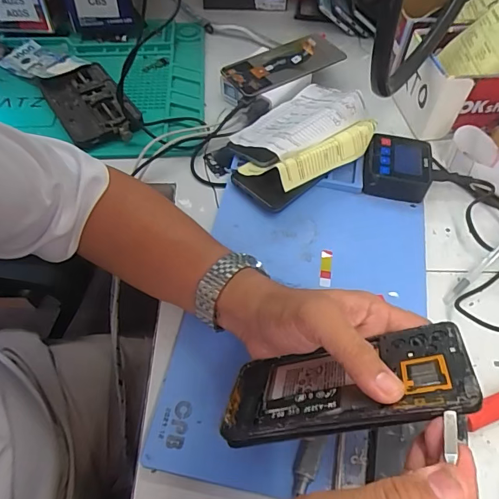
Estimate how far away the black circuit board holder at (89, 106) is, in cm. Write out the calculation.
Edge pixels: (79, 67), (127, 140)
True span parallel to the image plane ≈ 11.4 cm
Span in the image = √((127 − 79)² + (140 − 67)²) = 87 px
Focal length ≈ 420 px
Distance = focal length × true span ÷ span in the image = 420 × 11.4 ÷ 87 = 55.0 cm
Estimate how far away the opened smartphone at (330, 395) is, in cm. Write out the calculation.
Edge pixels: (223, 415), (476, 374)
True span parallel to the image plane ≈ 16.7 cm
Span in the image = √((476 − 223)² + (415 − 374)²) = 256 px
Distance = focal length × true span ÷ span in the image = 420 × 16.7 ÷ 256 = 27.4 cm
